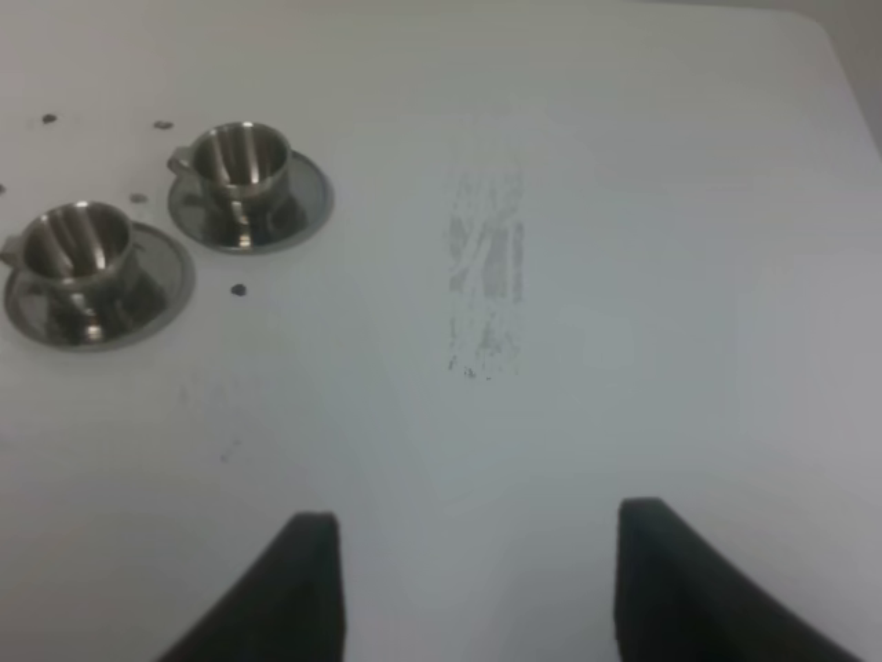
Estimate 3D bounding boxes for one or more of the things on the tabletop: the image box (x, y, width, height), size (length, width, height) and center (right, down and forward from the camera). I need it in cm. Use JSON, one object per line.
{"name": "metal saucer", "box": [168, 150, 166, 104], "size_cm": [9.3, 5.9, 1.7], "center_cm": [-11.0, -7.1, 49.6]}

